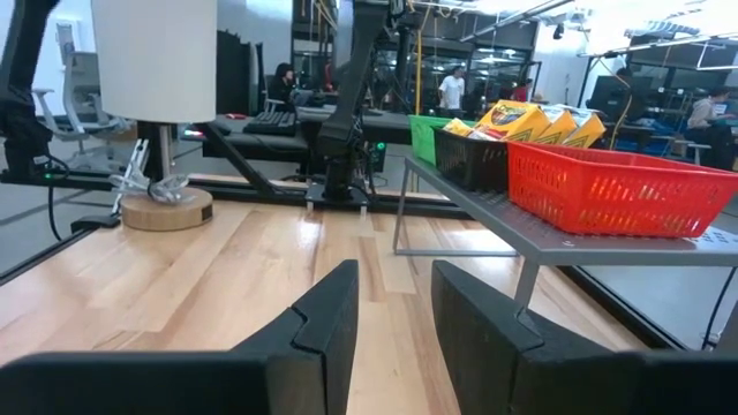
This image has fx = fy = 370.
[request] Is it more than 300mm from the camera to the wooden disc at (167, 210)? Yes or no?
[reply] yes
[request] Is it more than 500mm from the camera to the spot at (573, 244)? Yes or no?
[reply] no
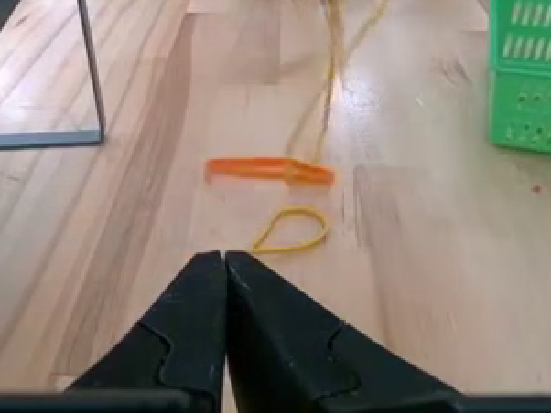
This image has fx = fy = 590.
[request] Is it more than 700mm from the camera to the spot at (504, 291)? Yes or no?
[reply] no
[request] Is it more than 600mm from the camera to the spot at (37, 275)? Yes or no?
[reply] no
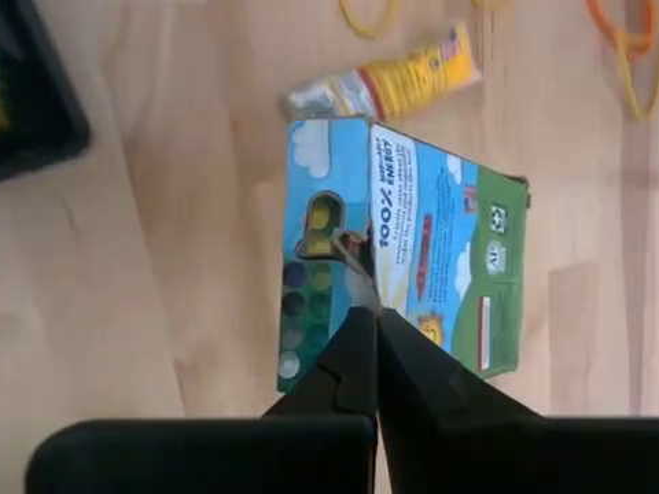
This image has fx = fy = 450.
[request] Is it more than 60mm from the camera to the teal-green packet at (402, 247)? Yes or no?
[reply] yes
[request] Is it more than 500mm from the camera to the spot at (320, 37)? Yes or no?
[reply] no
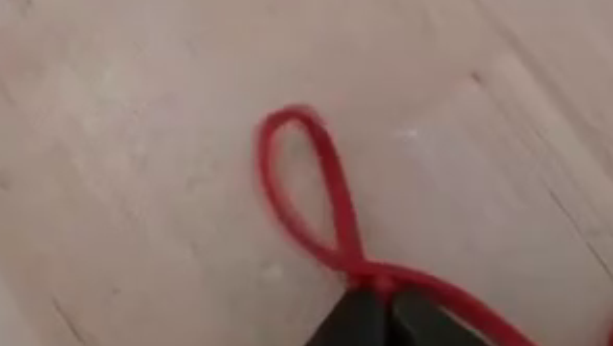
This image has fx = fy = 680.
[request] Is it more than 150mm from the camera to the spot at (99, 86)? Yes or no?
[reply] no
[request] Is it more than 48mm from the camera to the spot at (605, 63)? Yes or no?
[reply] yes
